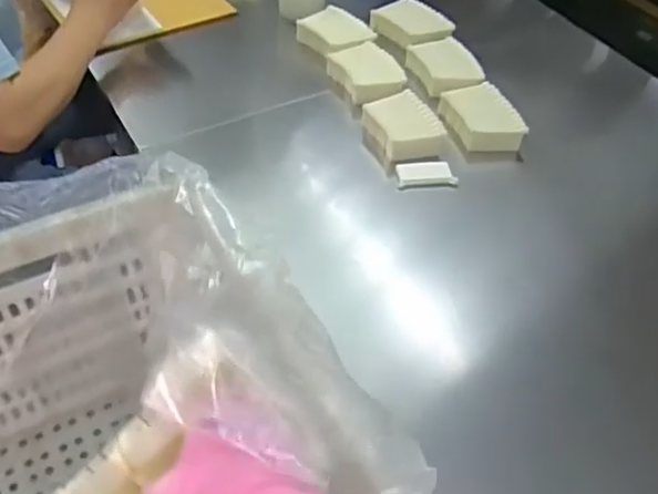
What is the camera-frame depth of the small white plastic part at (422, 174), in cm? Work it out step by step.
Edge pixels: (397, 181), (457, 178)
Actual size across the view ≈ 8.0 cm
Size in pixels = √((457 − 397)² + (181 − 178)²) = 60 px
Focal length ≈ 660 px
Depth = focal length × actual size / size in pixels = 660 × 8.0 / 60 = 88.0 cm
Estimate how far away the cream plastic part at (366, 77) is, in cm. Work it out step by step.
Edge pixels: (333, 79), (395, 59)
Actual size across the view ≈ 9.8 cm
Size in pixels = √((395 − 333)² + (79 − 59)²) = 65 px
Depth = focal length × actual size / size in pixels = 660 × 9.8 / 65 = 99.5 cm
